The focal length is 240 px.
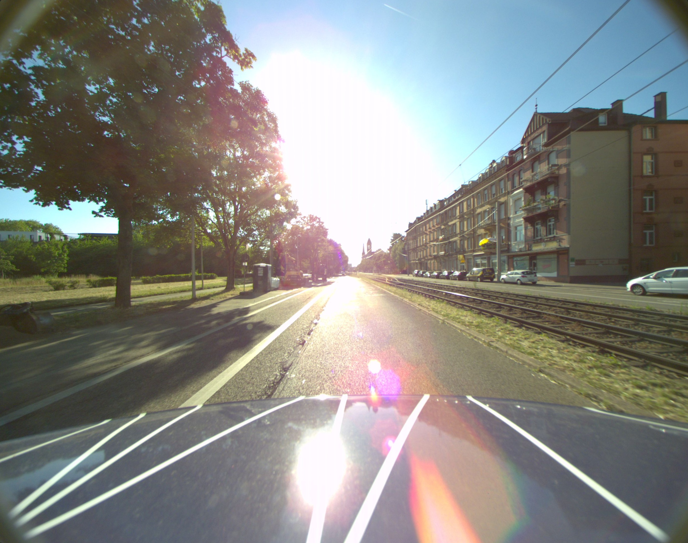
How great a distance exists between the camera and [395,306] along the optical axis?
11050mm

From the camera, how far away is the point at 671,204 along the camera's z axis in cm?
2331

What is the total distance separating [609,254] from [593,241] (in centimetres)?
201

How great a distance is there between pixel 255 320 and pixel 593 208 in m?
32.4

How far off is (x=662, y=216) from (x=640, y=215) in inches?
86.9

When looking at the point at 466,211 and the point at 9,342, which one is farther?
the point at 466,211

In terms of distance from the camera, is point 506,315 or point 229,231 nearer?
point 506,315

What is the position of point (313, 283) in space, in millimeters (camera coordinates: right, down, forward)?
(-4731, 1329, 35708)

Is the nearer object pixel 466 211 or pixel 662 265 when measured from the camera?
pixel 662 265

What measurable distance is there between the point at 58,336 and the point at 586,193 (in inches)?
1458

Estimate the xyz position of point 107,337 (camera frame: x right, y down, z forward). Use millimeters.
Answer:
(-6482, 1737, 6586)

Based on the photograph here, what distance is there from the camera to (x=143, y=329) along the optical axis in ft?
24.9

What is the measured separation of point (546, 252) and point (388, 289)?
2035 centimetres

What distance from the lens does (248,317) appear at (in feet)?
31.8

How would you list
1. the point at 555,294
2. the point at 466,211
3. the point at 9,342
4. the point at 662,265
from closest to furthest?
the point at 9,342, the point at 555,294, the point at 662,265, the point at 466,211

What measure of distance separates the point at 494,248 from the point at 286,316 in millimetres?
35328

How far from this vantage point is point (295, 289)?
24.1 meters

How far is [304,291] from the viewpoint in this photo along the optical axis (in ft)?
73.6

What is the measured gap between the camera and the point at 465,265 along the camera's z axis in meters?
45.0

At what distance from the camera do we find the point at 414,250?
78.9 metres

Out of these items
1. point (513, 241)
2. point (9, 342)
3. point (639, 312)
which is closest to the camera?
point (9, 342)

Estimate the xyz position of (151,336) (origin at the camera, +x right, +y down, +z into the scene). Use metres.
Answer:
(-5.47, 1.75, 6.83)

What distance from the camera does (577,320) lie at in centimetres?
778
